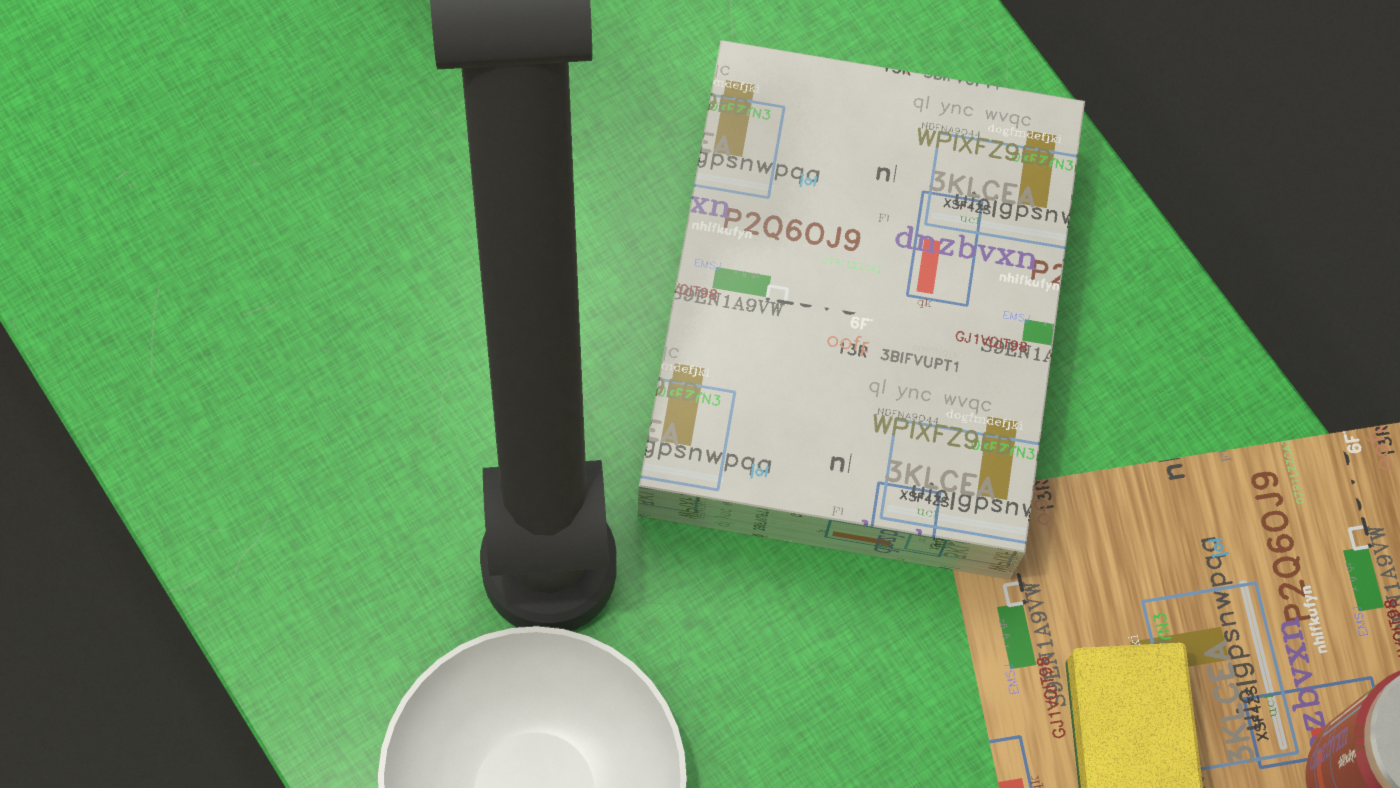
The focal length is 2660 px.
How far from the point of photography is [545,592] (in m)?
1.400

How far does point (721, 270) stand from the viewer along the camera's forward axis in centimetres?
143.9

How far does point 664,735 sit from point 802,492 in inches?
5.76

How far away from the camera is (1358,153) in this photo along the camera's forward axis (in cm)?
224.0

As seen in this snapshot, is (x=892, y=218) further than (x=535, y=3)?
Yes

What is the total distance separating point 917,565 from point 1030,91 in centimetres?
29.4

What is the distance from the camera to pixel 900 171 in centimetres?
146.2

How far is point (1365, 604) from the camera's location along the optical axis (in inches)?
57.11

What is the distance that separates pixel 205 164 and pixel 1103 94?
97.4cm

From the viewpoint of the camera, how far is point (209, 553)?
4.716 ft

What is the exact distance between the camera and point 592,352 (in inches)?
58.35

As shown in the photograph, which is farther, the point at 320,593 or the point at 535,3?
the point at 320,593

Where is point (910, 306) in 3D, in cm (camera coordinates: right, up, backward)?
(11.4, 4.7, -143.6)

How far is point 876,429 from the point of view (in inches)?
55.64

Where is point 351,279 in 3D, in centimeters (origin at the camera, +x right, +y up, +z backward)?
(-19.5, 6.4, -149.1)

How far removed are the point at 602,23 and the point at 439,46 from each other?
0.551m
